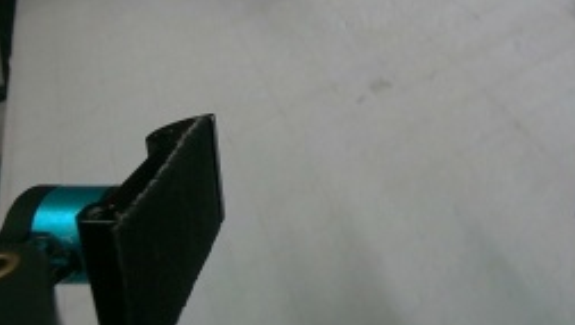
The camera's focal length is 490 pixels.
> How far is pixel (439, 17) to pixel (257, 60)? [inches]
3.3 inches
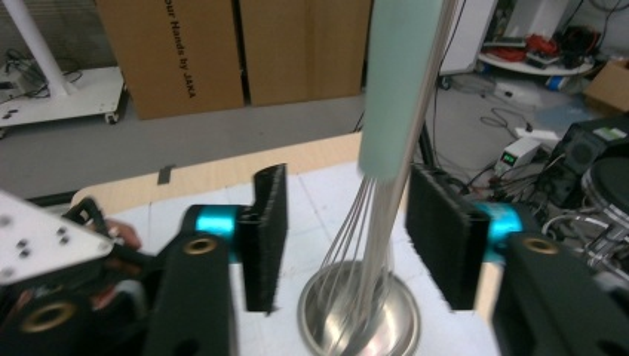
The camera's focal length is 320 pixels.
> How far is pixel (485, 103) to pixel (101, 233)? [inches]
90.0 inches
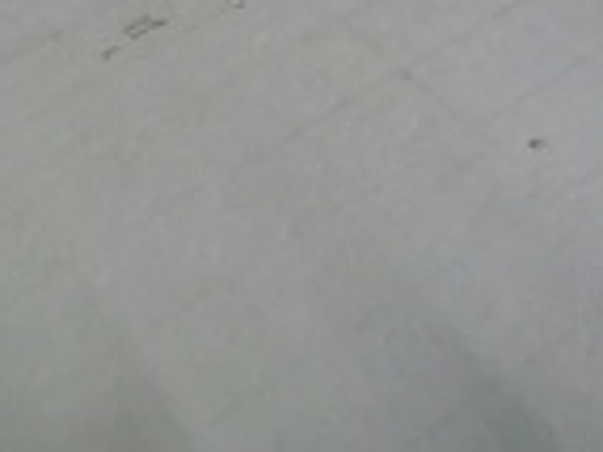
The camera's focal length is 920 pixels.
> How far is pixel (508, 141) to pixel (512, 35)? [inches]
1.1 inches
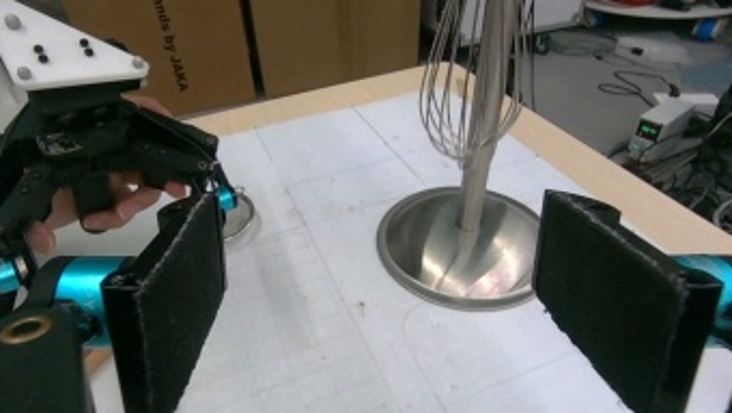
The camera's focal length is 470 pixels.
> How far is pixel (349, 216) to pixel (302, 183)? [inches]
2.8 inches
